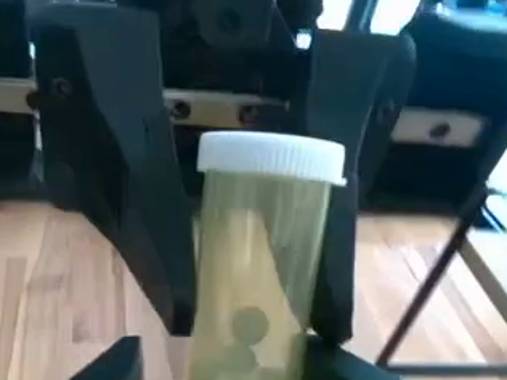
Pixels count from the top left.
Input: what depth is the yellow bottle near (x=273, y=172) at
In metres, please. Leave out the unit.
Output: 0.087
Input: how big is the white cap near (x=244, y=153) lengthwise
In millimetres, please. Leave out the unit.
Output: 25
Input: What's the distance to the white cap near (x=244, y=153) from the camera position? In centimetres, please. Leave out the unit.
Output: 8.8
